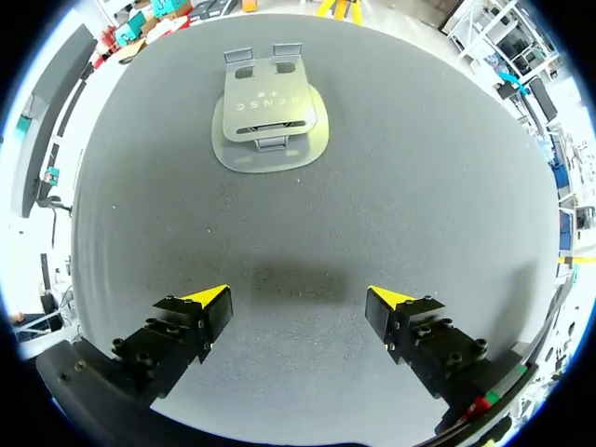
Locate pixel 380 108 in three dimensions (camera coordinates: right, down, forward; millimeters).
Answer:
(66, -91, 134)

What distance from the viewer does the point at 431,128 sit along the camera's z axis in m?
0.14

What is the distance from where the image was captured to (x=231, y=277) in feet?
0.38

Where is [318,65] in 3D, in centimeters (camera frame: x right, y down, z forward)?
(1.7, -13.4, 13.4)

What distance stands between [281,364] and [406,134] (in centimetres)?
20.2

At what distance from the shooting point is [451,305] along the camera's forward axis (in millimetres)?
125

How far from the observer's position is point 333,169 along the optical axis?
0.13 metres

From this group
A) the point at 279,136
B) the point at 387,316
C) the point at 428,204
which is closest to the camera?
the point at 387,316

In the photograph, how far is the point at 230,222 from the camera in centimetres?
11.9

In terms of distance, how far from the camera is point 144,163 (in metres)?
0.12

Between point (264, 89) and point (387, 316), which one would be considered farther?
point (264, 89)

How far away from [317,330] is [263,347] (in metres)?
0.04

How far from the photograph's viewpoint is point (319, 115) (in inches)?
5.04

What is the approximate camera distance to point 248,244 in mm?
119

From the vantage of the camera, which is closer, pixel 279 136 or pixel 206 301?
pixel 206 301

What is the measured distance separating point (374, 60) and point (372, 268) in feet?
0.64

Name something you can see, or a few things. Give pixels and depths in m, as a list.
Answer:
- grey metal phone stand (269, 117): 0.107 m
